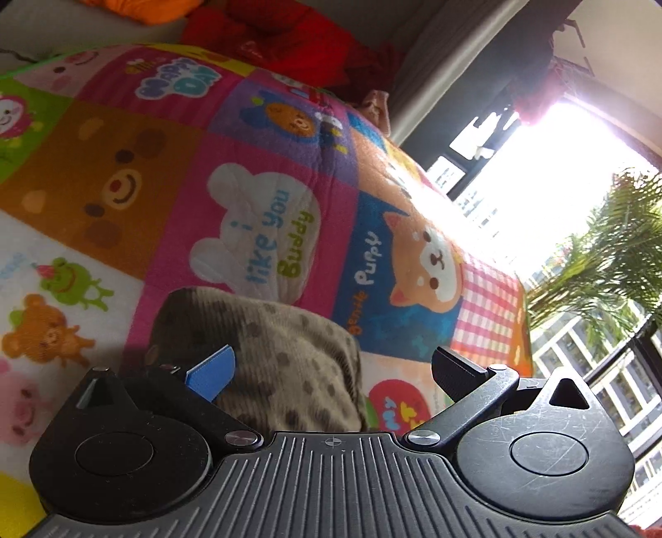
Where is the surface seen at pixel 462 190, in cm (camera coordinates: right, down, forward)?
(122.4, -80.2, 265.3)

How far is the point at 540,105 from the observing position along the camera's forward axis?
1593 millimetres

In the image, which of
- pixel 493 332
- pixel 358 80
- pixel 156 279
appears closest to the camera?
pixel 156 279

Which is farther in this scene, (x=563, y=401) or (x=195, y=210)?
(x=195, y=210)

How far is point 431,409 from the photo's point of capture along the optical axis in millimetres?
368

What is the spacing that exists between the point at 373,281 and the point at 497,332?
289 millimetres

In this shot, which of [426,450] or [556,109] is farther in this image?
[556,109]

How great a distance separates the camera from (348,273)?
1.185 feet

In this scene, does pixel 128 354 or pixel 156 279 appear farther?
pixel 156 279

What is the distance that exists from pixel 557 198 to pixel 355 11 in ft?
6.726

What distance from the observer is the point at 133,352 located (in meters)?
0.190

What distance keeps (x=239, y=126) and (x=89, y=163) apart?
18.9 centimetres

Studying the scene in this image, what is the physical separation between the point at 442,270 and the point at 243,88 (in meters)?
0.394

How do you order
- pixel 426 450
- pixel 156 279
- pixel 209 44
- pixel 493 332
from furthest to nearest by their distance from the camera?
pixel 209 44
pixel 493 332
pixel 156 279
pixel 426 450

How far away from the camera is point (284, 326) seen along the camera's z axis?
0.196 metres

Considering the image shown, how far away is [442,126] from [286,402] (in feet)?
3.282

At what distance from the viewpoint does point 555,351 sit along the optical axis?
6.586 ft

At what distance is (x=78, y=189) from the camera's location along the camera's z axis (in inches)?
9.12

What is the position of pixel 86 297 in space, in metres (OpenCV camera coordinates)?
(-0.193, 0.016, 0.188)

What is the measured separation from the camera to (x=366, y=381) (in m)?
0.332

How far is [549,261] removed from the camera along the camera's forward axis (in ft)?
6.094

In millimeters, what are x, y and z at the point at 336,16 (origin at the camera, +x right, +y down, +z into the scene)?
(17, -913, 807)

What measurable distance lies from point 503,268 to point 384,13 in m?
0.995
